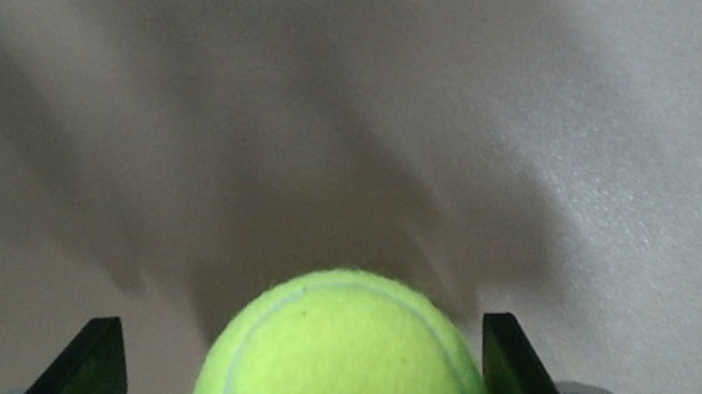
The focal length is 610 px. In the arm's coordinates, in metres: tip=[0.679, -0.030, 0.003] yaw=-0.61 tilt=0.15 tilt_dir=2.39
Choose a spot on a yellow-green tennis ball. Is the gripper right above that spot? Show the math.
Yellow-green tennis ball: pixel (341, 390)
Where the gripper would land: (304, 339)
Offset right in the image ≈ 0.015 m
Offset up in the image ≈ 0.006 m, ignoring height (the point only appears below the landing spot because of the viewpoint)
Image right, in the arm's axes = (cos(yaw), sin(yaw)) = (cos(-0.61), sin(-0.61)) = (0.820, -0.573)
Image up, in the arm's axes = (-sin(yaw), cos(yaw)) = (0.573, 0.820)
Move = offset right × image right + offset up × image up = 0.015 × (0.820, -0.573) + 0.006 × (0.573, 0.820) = (0.016, -0.004) m
Goal = tip + move = (0.679, -0.030) + (0.016, -0.004) = (0.695, -0.034) m
Distance to move = √(0.016² + (-0.004)²) = 0.016 m
Lined up (within 0.02 m)? 0.016 < 0.02, so yes
